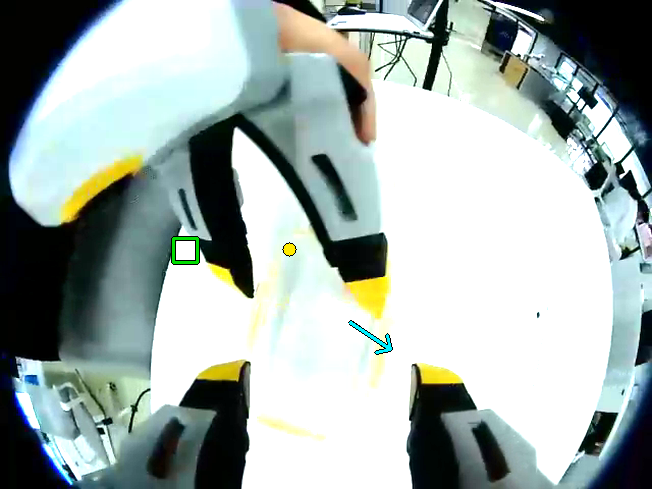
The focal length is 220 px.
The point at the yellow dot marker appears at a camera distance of 0.257 m.
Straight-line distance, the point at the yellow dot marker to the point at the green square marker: 0.163 m.
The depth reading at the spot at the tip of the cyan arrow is 0.218 m.
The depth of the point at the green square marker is 0.266 m.
